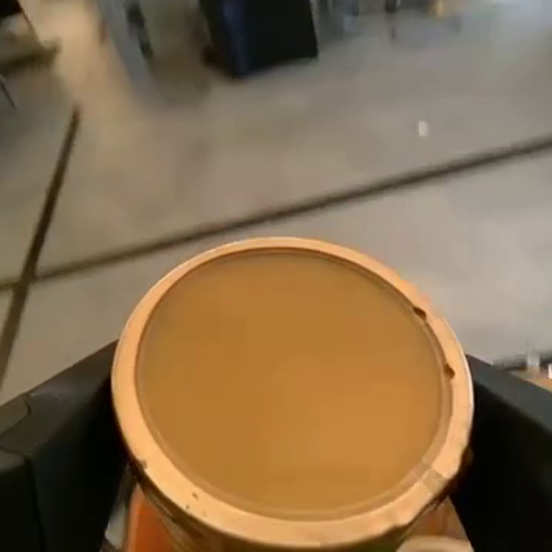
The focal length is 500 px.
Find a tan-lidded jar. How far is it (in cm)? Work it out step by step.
Position in the image: (291, 388)
Opposite edges: (112, 394), (472, 394)
Size in pixels = 472 - 112 = 360 px
Actual size ~ 5.7 cm
Depth = focal length * actual size / size in pixels = 500 * 5.7 / 360 = 7.9 cm
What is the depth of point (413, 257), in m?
1.478
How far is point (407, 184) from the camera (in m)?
1.699
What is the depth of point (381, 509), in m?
0.069
